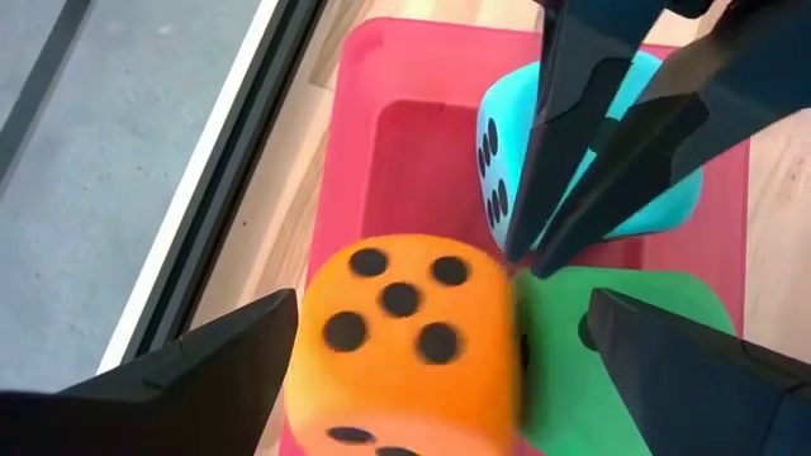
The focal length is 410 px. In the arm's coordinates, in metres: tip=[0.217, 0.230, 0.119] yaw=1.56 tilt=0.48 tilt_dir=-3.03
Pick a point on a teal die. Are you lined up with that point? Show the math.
Teal die: at (672, 207)
Going straight down, the gripper lands at: (441, 293)
Gap right in the picture ≈ 0.092 m
Gap up in the picture ≈ 0.035 m
Picture right, in the arm's axes = (cos(yaw), sin(yaw)) = (cos(1.56), sin(1.56)) = (0.011, 1.000)
Picture up, in the arm's axes = (-sin(yaw), cos(yaw)) = (-1.000, 0.011)
Move = gap right × picture right + gap up × picture up = 0.092 × (0.011, 1.000) + 0.035 × (-1.000, 0.011) = (-0.034, 0.092) m
New position = tip + move = (0.217, 0.230) + (-0.034, 0.092) = (0.183, 0.322) m
Distance to move = √((-0.034)² + 0.092²) = 0.098 m
Lined up (within 0.02 m)? 0.098 ≥ 0.02, so no
